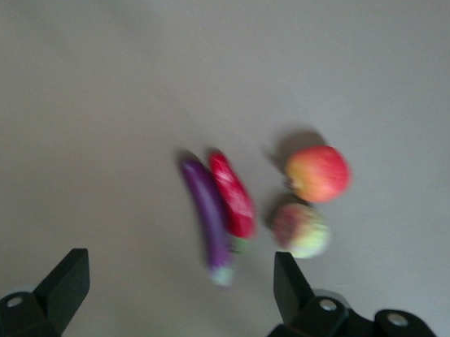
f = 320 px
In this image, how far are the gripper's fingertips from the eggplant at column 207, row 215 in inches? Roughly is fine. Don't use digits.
twelve inches

